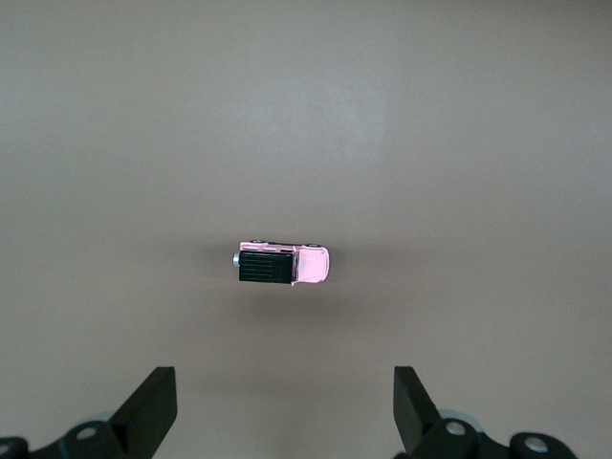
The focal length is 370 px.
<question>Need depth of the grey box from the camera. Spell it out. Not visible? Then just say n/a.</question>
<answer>n/a</answer>
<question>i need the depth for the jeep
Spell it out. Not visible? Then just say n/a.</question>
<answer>forty-nine centimetres</answer>
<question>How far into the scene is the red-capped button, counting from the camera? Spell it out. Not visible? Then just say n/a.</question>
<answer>n/a</answer>
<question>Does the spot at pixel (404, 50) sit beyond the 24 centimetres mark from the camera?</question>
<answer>yep</answer>
